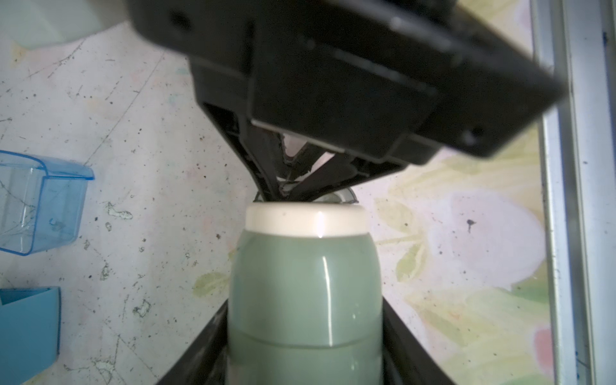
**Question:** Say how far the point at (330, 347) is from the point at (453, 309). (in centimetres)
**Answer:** That's roughly 12.0 cm.

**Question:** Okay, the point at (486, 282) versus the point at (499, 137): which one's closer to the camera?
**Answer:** The point at (499, 137) is closer to the camera.

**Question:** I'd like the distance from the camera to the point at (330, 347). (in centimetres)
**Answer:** Looks like 6.0 cm.

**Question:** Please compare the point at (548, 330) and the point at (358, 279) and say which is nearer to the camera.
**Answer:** Pretty sure it's the point at (358, 279).

